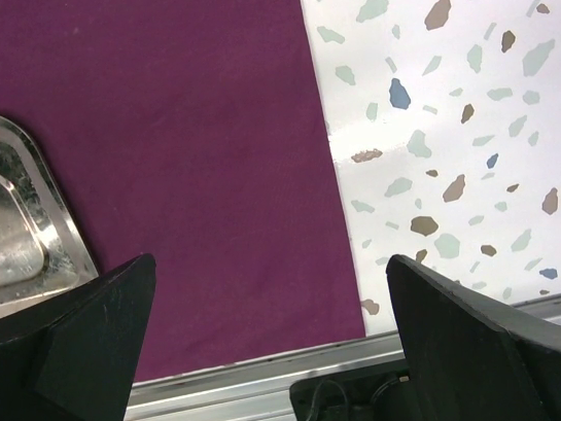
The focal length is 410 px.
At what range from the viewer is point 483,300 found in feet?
0.322

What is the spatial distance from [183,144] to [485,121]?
0.206 meters

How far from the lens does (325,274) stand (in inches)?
12.45

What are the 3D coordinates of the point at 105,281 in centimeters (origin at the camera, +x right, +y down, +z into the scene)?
(-4.9, 2.0, 11.1)

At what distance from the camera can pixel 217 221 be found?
296mm

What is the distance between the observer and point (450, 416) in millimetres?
97

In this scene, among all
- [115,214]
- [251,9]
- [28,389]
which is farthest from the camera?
[115,214]

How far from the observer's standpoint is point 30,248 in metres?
0.298

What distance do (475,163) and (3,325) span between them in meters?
0.290

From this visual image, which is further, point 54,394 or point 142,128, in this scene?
point 142,128

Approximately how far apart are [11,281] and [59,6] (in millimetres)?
205

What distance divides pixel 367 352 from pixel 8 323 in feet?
1.025

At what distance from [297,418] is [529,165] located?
11.15 inches

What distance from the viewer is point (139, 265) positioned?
131 mm

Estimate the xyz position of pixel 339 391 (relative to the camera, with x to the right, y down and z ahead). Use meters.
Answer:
(0.052, 0.160, 0.354)

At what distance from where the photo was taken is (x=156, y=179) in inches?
11.12

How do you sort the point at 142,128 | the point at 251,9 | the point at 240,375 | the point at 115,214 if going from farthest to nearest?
the point at 240,375
the point at 115,214
the point at 142,128
the point at 251,9

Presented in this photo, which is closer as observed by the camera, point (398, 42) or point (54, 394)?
point (54, 394)

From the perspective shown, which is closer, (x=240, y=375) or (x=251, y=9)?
(x=251, y=9)

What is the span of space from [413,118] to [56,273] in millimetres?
286

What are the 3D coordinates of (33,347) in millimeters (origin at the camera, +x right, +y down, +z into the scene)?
(-46, 25, 73)

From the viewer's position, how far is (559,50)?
26.1cm

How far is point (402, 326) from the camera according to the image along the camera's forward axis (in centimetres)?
13.2
